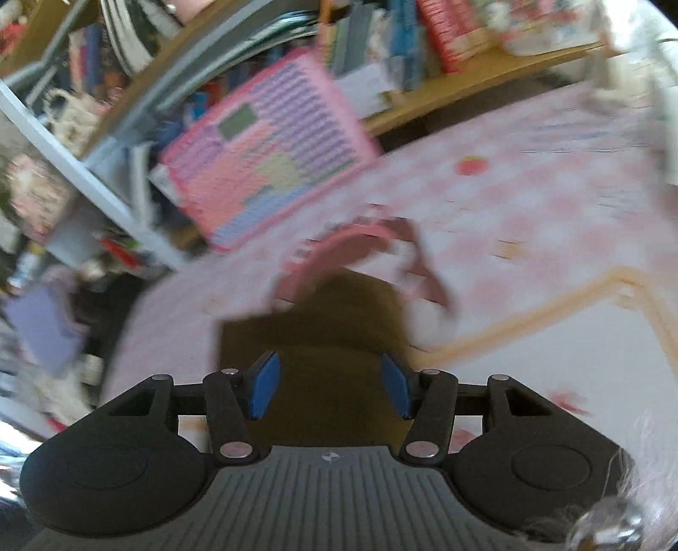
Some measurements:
Estimate the distance from the camera to pixel (127, 282). (Unit: millimeters) ~680 mm.
Next: pixel (274, 153) or pixel (450, 320), which is closer to the camera? Pixel (450, 320).
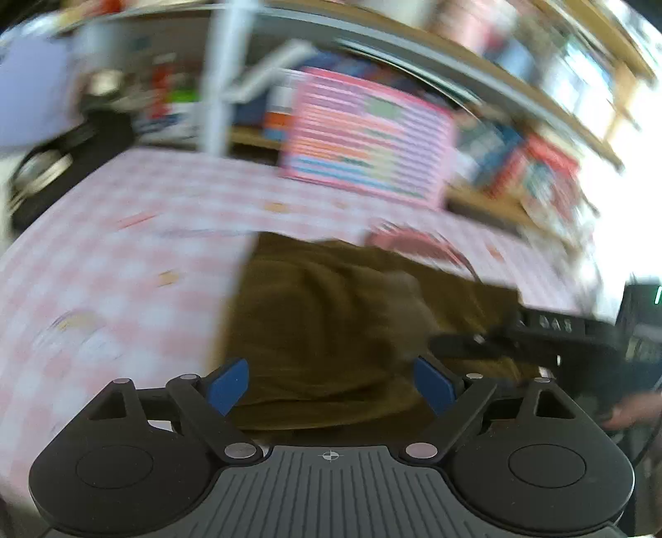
Estimate the distance from the camera to pixel (118, 256). (Unit: millimeters) ~296 mm.
Next: pixel (73, 314) or pixel (503, 97), which is closer to the camera? Pixel (73, 314).
